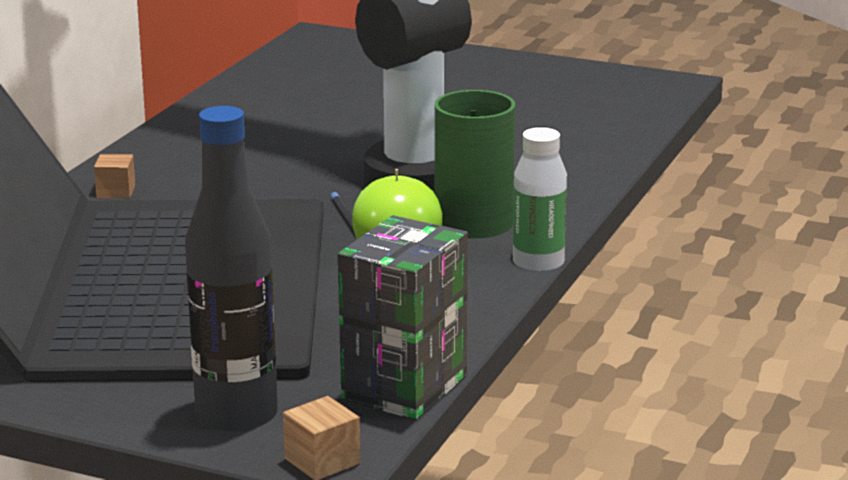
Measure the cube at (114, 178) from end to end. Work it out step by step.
Physical size ≈ 3.9 cm
Edge pixels: (114, 155), (114, 197)
Size in the image = 197 - 155 = 42 px
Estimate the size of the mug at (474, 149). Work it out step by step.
Physical size ≈ 13.2 cm
Edge pixels: (474, 90), (474, 238)
Size in the image = 238 - 90 = 148 px
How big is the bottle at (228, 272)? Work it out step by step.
Physical size ≈ 23.6 cm
Edge pixels: (220, 106), (237, 430)
Size in the image = √((237 - 220)² + (430 - 106)²) = 324 px
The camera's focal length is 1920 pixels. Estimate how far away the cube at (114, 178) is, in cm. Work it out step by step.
Distance = focal length · physical size / size in the image = 1920 · 3.9 / 42 = 178.3 cm
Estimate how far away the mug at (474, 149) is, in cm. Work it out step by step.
Distance = focal length · physical size / size in the image = 1920 · 13.2 / 148 = 171.2 cm
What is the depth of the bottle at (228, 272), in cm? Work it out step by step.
Distance = focal length · physical size / size in the image = 1920 · 23.6 / 324 = 139.9 cm
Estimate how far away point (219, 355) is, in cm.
135.1
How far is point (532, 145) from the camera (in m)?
1.580
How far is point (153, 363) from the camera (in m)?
1.444
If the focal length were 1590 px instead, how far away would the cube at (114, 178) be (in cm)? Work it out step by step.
Distance = focal length · physical size / size in the image = 1590 · 3.9 / 42 = 147.6 cm
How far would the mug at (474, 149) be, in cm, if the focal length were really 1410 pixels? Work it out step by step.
Distance = focal length · physical size / size in the image = 1410 · 13.2 / 148 = 125.8 cm
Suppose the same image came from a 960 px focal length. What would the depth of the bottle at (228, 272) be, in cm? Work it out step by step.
Distance = focal length · physical size / size in the image = 960 · 23.6 / 324 = 69.9 cm
